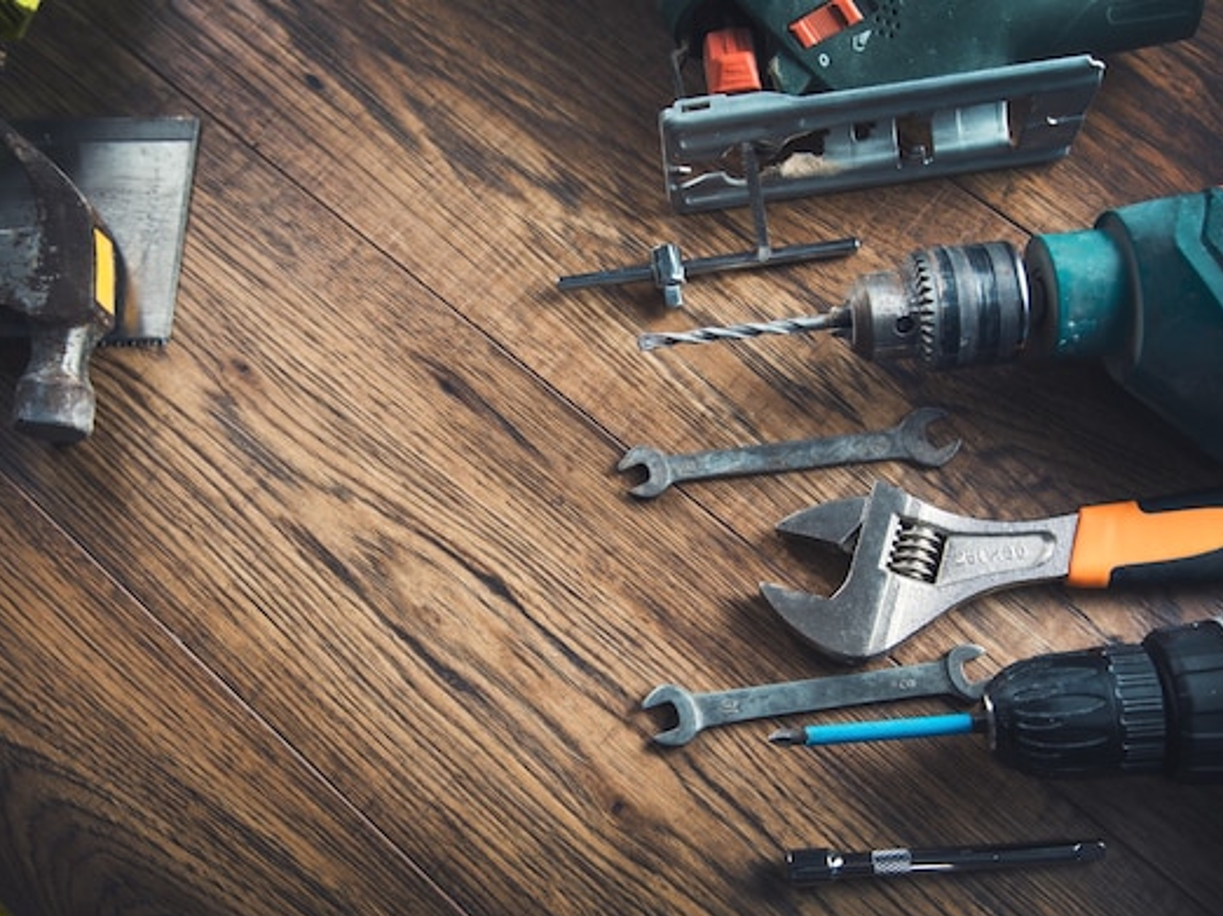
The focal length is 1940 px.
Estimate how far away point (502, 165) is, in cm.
68.3
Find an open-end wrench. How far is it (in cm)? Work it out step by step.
Pixel: (814, 694)
Edge pixels: (643, 708), (982, 682)
Apparent size = sqrt((982 - 643)^2 + (708 - 682)^2) = 340 px
Actual size: about 11.3 cm
Depth = focal length * actual size / apparent size = 1940 * 11.3 / 340 = 64.5 cm
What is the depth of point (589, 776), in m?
0.65
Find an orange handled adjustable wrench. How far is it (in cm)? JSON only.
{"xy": [1053, 549], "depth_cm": 64.0}
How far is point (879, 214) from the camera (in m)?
0.68
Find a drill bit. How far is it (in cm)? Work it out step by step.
Pixel: (750, 329)
Edge pixels: (638, 343), (849, 319)
Apparent size = sqrt((849 - 638)^2 + (343 - 319)^2) = 212 px
Actual size: about 7.1 cm
Depth = focal length * actual size / apparent size = 1940 * 7.1 / 212 = 65.0 cm
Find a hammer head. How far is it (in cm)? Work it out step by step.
Pixel: (57, 294)
Edge pixels: (8, 122), (71, 441)
Apparent size = sqrt((71 - 8)^2 + (441 - 122)^2) = 325 px
Actual size: about 10.9 cm
Depth = focal length * actual size / apparent size = 1940 * 10.9 / 325 = 65.1 cm
